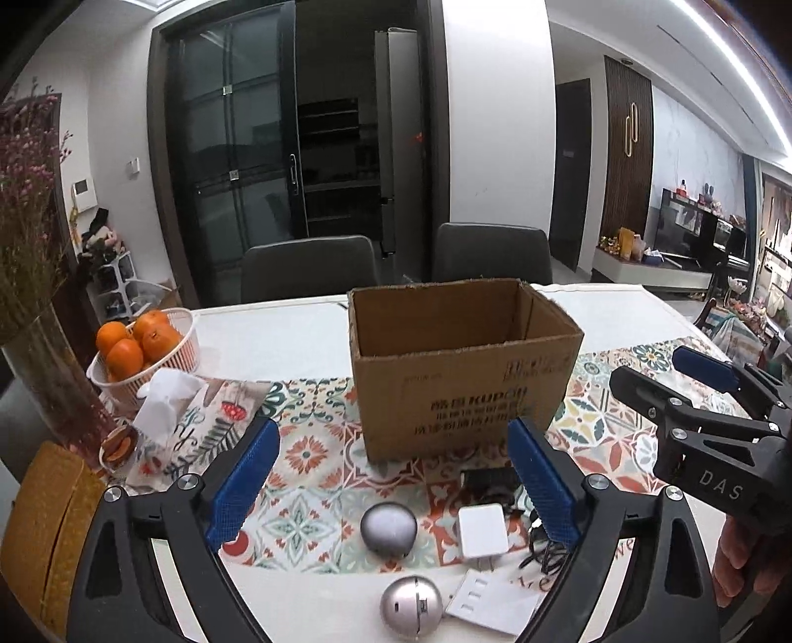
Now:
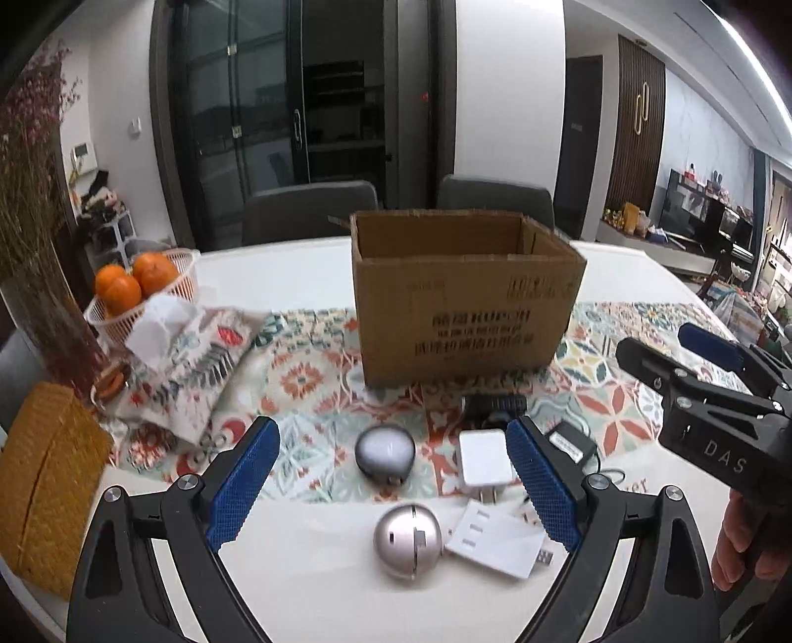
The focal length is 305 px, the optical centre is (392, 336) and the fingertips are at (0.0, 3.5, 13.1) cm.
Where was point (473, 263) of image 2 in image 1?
[469, 352]
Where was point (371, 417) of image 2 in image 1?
[374, 492]
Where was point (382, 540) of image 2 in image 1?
[388, 608]
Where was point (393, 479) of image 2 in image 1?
[397, 553]
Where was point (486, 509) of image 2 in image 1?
[484, 577]
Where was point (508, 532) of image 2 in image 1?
[504, 597]
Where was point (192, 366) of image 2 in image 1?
[199, 443]
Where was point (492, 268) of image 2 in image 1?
[489, 355]
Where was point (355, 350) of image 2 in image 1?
[357, 424]
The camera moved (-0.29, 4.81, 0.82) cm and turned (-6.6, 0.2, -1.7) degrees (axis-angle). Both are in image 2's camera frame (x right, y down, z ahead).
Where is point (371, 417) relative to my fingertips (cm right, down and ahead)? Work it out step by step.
Same point in image 1: (374, 492)
Lens distortion: too large to triangulate
Depth by eye ≈ 30.2 cm
Right of the camera ≈ -2.2 cm
Down from the camera ≈ 8.3 cm
Offset = (right, down, depth) - fingertips = (-2.2, 8.3, 30.2) - (0.0, 3.5, 13.1) = (-2.2, 4.8, 17.1) cm
Between the fingers? no
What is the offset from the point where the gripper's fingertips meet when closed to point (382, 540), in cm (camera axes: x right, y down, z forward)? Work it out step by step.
Same point in image 1: (388, 608)
Lens distortion: too large to triangulate
Depth by eye ≈ 18.5 cm
Right of the camera ≈ -0.7 cm
Down from the camera ≈ 14.8 cm
Offset = (right, down, depth) - fingertips = (-0.7, 14.8, 18.5) - (0.0, 3.5, 13.1) = (-0.7, 11.3, 5.4) cm
Between the fingers? no
